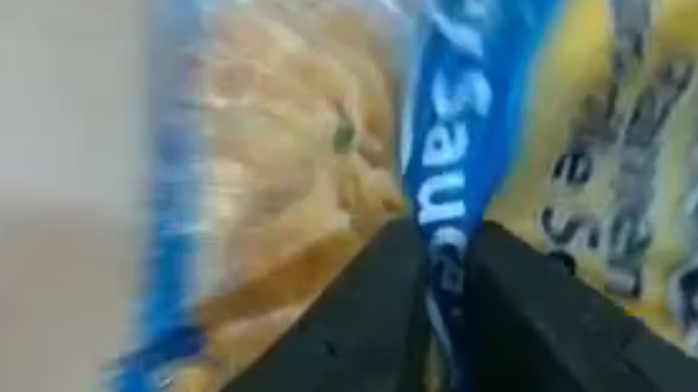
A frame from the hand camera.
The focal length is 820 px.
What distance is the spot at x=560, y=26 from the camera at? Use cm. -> 13.7
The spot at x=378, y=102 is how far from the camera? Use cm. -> 13.7
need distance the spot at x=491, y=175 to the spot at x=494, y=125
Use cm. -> 0.9
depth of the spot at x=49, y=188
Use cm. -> 14.4
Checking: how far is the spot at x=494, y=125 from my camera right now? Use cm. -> 13.3
